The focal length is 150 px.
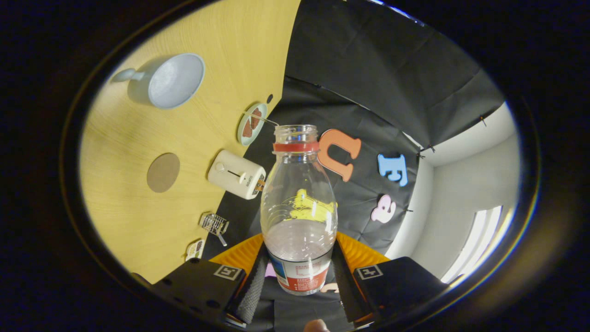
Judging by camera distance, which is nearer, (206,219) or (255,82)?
(255,82)

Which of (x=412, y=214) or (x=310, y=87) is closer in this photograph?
(x=310, y=87)

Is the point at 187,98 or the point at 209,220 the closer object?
the point at 187,98

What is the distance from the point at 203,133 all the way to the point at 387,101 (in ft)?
3.77

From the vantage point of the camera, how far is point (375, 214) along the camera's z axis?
98.6 cm

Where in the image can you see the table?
(120, 216)

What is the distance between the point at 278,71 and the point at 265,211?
63.6cm

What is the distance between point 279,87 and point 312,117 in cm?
35.8

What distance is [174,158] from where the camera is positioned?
0.24m

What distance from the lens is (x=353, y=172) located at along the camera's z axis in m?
0.96

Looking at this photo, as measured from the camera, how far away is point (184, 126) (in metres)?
0.22

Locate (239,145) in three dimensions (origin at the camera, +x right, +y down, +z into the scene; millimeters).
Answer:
(-239, -118, 561)

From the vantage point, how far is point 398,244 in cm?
113.7

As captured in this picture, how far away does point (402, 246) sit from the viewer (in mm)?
1167

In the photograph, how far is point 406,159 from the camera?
1.13 m

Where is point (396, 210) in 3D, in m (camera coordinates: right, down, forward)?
(0.821, 0.381, 1.053)

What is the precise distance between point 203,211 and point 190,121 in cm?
39.0

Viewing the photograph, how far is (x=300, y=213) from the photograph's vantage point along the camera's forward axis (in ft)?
0.30
